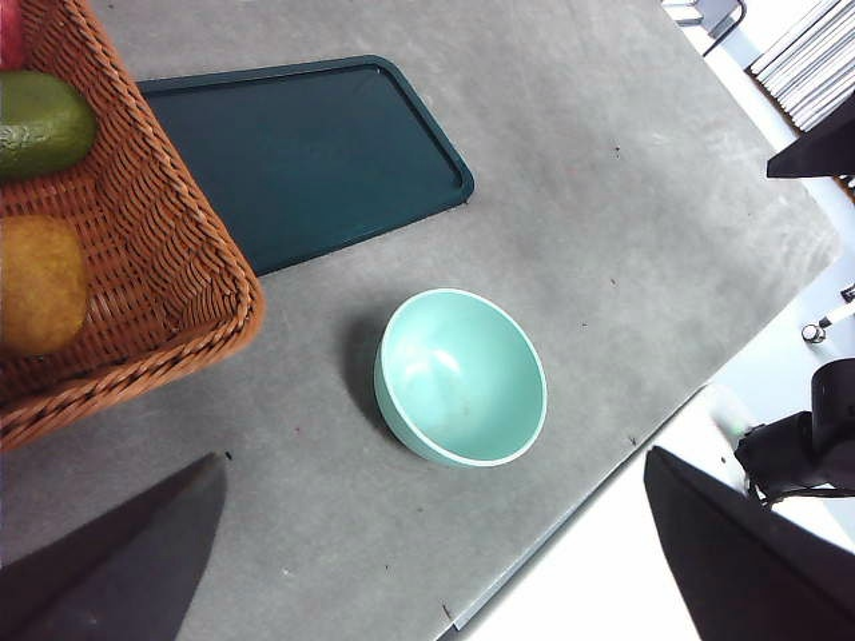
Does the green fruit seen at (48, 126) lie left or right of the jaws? left
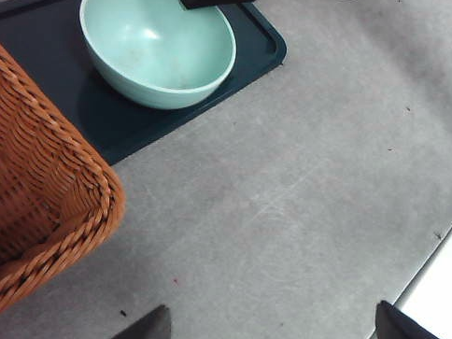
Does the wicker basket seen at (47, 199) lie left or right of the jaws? left
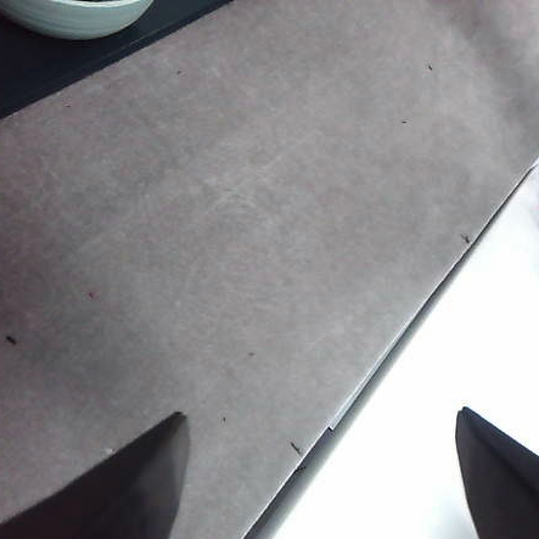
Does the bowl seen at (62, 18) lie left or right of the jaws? left
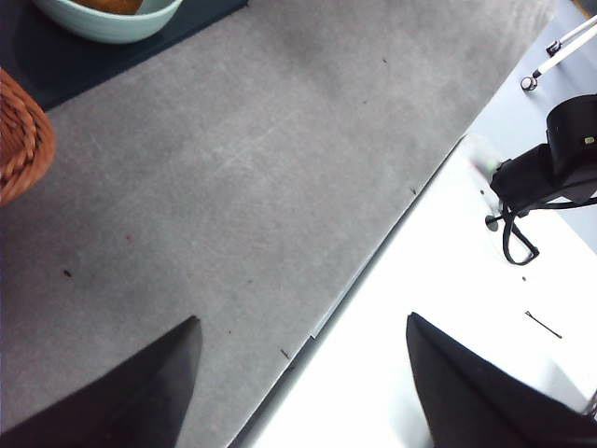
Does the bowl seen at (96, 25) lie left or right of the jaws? left
